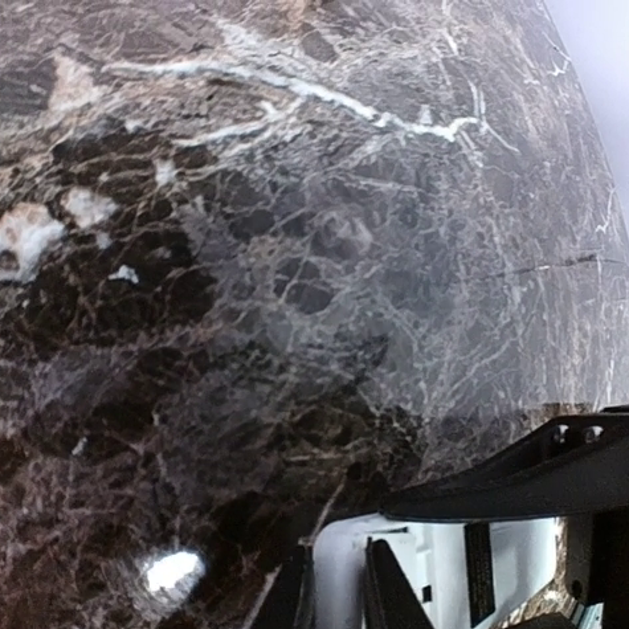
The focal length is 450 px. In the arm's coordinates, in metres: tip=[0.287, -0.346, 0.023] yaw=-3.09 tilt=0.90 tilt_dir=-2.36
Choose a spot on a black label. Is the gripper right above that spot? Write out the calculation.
Black label: at (480, 585)
Going straight down, the gripper lands at: (340, 560)
Offset right in the image ~ 0.060 m
Offset up in the image ~ -0.029 m
Image right, in the arm's axes = (cos(yaw), sin(yaw)) = (cos(-3.09), sin(-3.09)) = (-0.999, -0.052)
Image up, in the arm's axes = (-sin(yaw), cos(yaw)) = (0.052, -0.999)
Move = offset right * image right + offset up * image up = 0.060 * (-0.999, -0.052) + (-0.029) * (0.052, -0.999) = (-0.061, 0.026) m
New position = tip + move = (0.287, -0.346) + (-0.061, 0.026) = (0.226, -0.320) m
Length of the move = sqrt((-0.061)**2 + 0.026**2) = 0.066 m
Lined up (within 0.02 m)? 0.066 >= 0.02, so no
